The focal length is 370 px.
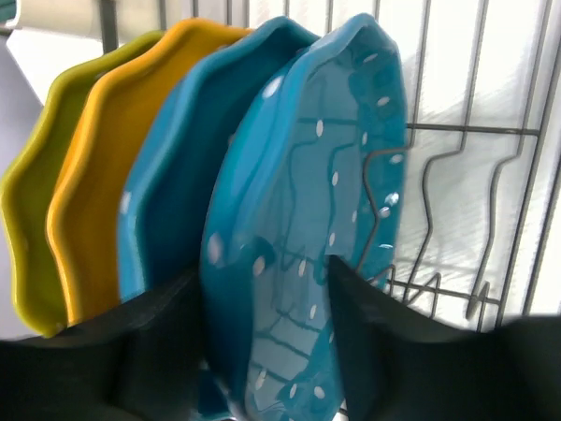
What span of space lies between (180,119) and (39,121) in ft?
0.238

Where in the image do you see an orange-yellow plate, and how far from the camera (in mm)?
[101, 195], 139 mm

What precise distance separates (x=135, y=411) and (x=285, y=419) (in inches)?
3.79

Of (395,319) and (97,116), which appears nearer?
(395,319)

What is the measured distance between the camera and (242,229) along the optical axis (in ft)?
0.340

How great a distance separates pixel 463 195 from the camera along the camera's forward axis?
0.245 m

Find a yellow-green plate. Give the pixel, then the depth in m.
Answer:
[31, 205], 0.144 m

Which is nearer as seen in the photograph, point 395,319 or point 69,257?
point 395,319

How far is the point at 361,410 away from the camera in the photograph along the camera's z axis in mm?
82

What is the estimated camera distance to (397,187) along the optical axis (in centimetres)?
24.1

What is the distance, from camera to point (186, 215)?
12.1 cm

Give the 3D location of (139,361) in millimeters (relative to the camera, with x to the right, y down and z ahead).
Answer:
(-27, 29, 70)

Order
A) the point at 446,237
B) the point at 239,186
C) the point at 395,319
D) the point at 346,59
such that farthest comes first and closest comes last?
the point at 446,237 > the point at 346,59 > the point at 239,186 > the point at 395,319

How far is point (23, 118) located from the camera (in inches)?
15.86

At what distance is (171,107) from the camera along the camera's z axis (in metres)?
0.123

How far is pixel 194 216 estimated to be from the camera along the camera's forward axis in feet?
0.405

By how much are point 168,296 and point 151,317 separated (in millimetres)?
16

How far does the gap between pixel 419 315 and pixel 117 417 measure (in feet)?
0.217

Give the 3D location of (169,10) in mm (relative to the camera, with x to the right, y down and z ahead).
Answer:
(-69, -124, 228)

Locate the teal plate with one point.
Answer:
[307,205]
